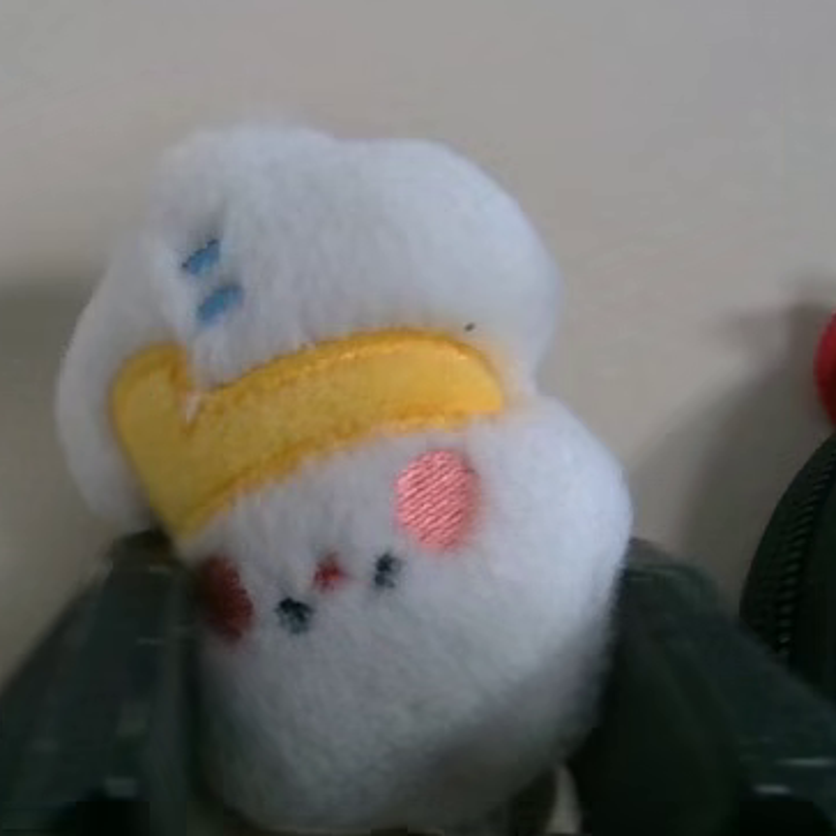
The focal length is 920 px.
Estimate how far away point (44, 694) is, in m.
0.068
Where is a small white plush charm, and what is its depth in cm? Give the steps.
Position in the image: (300, 390)
Edge pixels: (234, 129), (462, 822)
Size in pixels = sqrt((462 - 234)**2 + (822 - 129)**2) = 730 px
Real size ~ 6.9 cm
Depth = focal length * real size / size in pixels = 920 * 6.9 / 730 = 8.7 cm
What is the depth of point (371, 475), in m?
0.079
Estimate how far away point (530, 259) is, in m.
0.089
